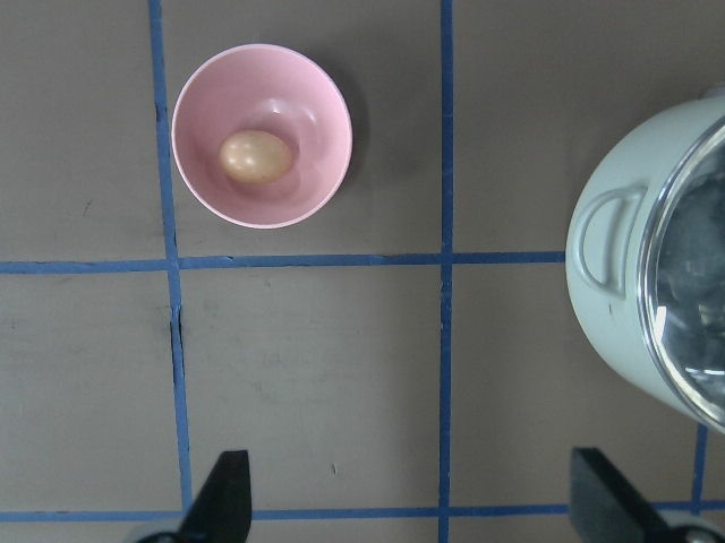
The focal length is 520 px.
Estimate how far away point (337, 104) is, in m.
0.397
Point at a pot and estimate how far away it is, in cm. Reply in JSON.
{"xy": [646, 242], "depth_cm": 32.7}
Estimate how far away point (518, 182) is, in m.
0.452
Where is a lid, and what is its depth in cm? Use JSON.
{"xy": [683, 248], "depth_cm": 41.8}
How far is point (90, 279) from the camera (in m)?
0.462
